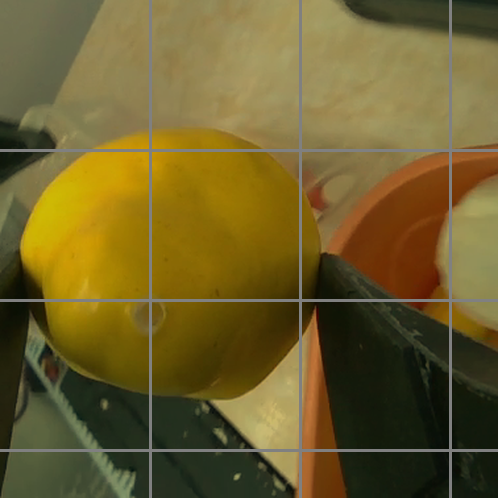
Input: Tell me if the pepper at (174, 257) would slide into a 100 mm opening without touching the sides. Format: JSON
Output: {"value": true}
